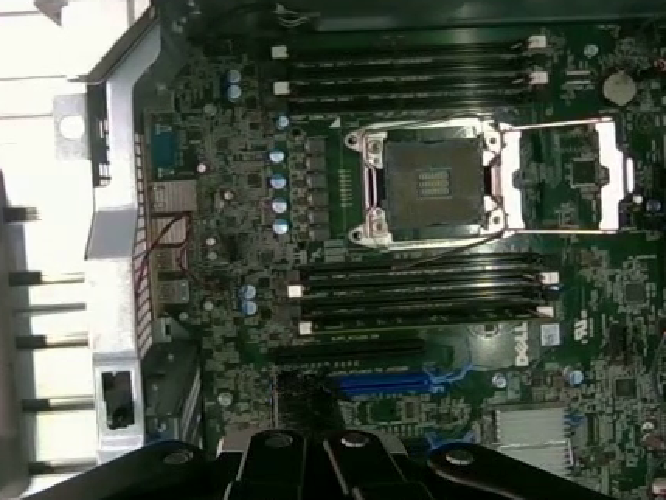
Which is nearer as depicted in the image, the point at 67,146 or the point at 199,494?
the point at 199,494

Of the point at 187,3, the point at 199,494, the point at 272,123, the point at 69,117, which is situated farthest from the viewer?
the point at 272,123

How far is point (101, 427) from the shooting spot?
0.684ft

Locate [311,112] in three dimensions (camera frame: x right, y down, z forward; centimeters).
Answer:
(-1.3, -8.0, 35.1)

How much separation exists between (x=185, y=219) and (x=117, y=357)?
12.9 centimetres

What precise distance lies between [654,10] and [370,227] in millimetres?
203

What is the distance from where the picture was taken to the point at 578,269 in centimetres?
38.2

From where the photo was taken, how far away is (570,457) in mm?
388

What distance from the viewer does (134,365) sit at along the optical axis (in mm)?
208

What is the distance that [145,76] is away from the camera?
21.7 cm

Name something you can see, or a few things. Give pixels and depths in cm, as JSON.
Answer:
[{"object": "motherboard", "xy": [247, 185], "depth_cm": 35.3}]

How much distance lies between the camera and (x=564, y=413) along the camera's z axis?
38.7 cm

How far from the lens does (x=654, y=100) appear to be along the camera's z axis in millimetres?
378

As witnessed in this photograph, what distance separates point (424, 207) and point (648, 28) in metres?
0.170

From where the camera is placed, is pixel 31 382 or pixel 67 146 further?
pixel 31 382

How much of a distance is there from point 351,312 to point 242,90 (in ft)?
0.473

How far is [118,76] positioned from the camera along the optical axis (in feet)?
0.694

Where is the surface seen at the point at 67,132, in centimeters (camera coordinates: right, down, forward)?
(-9.6, -4.2, 21.1)
